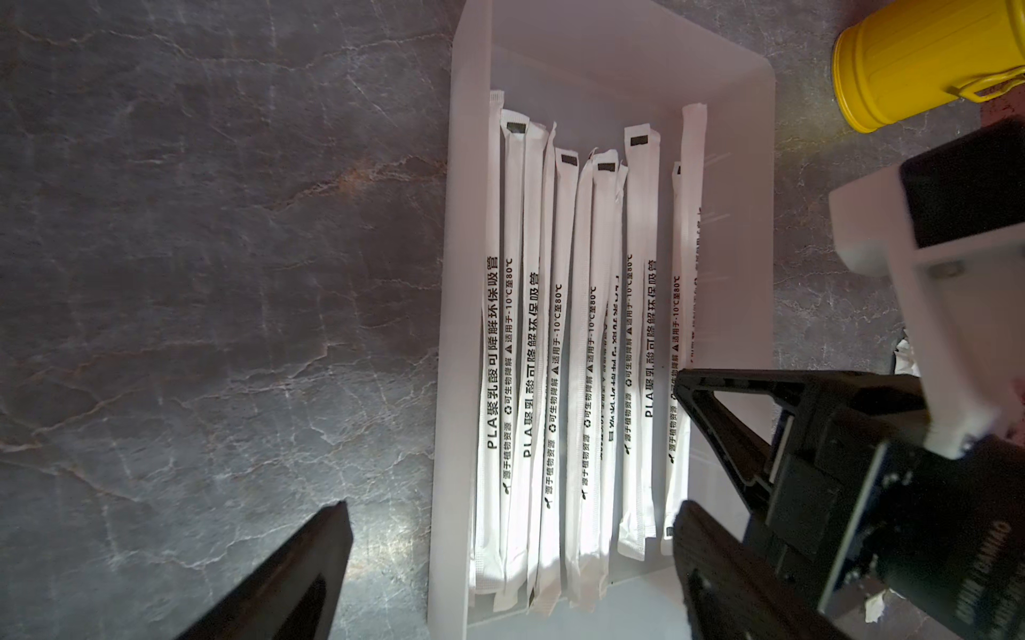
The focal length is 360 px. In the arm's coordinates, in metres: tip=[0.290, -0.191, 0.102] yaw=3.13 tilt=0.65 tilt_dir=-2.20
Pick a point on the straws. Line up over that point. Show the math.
Straws: at (554, 332)
Where the gripper would land: (439, 440)
Offset right in the picture ≈ 0.063 m
Offset up in the picture ≈ 0.047 m
Picture right, in the arm's axes = (cos(yaw), sin(yaw)) = (cos(3.13), sin(3.13)) = (-1.000, 0.012)
Picture up, in the arm's axes = (-sin(yaw), cos(yaw)) = (-0.012, -1.000)
Move = offset right × picture right + offset up × picture up = 0.063 × (-1.000, 0.012) + 0.047 × (-0.012, -1.000) = (-0.064, -0.046) m
Target = tip + move = (0.290, -0.191) + (-0.064, -0.046) = (0.226, -0.237) m
Length of the move = √((-0.064)² + (-0.046)²) = 0.079 m
Lined up before moving (within 0.02 m)? 0.079 ≥ 0.02, so no
